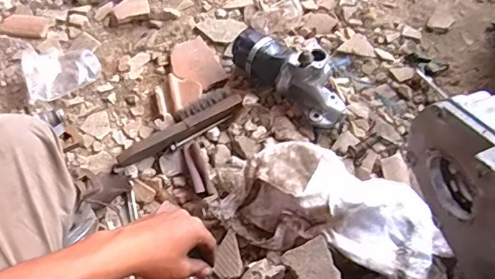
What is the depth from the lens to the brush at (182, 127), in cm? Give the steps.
Edge pixels: (116, 165), (240, 94)
Real size across the view ≈ 24.9 cm
Apparent size = √((240 - 116)² + (165 - 94)²) = 143 px
Focal length ≈ 450 px
Depth = focal length × real size / apparent size = 450 × 24.9 / 143 = 78.4 cm
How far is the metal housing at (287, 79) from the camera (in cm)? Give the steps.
Edge pixels: (239, 33), (345, 111)
Real size across the view ≈ 23.7 cm
Apparent size = √((345 - 239)² + (111 - 33)²) = 132 px
Depth = focal length × real size / apparent size = 450 × 23.7 / 132 = 80.8 cm
